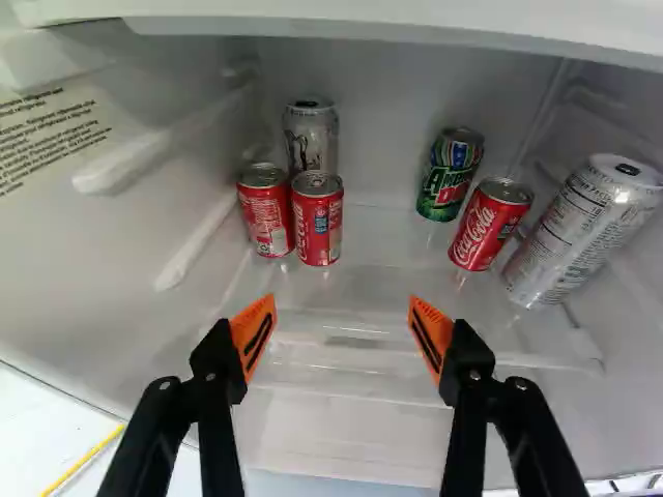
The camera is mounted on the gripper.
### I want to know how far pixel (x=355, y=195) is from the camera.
around 41.8 cm

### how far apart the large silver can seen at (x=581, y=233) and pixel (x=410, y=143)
around 23.7 cm

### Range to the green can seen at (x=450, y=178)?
around 32.8 cm

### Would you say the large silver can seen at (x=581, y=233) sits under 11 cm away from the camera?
no

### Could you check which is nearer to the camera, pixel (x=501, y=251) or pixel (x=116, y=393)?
pixel (x=116, y=393)

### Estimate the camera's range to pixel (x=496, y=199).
around 24.9 cm

